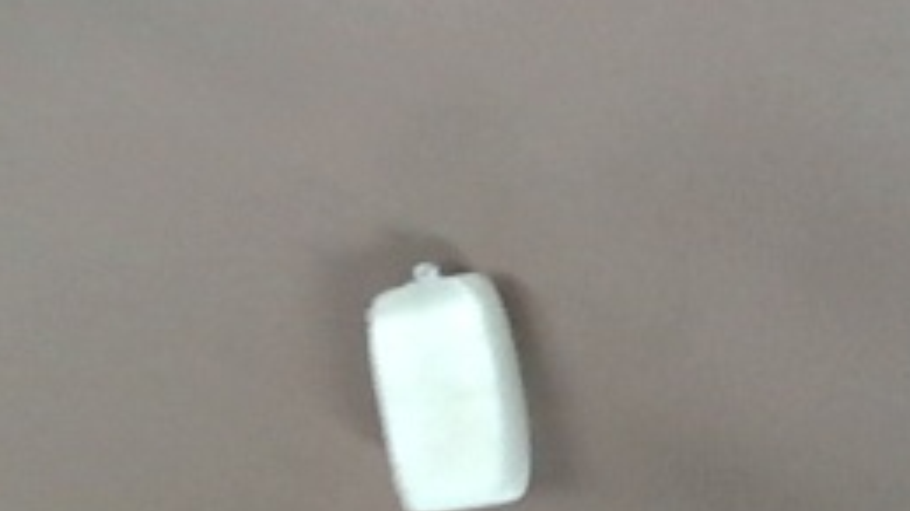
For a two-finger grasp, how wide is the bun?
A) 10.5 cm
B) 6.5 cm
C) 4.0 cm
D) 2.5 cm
C) 4.0 cm
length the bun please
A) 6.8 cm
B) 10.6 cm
A) 6.8 cm
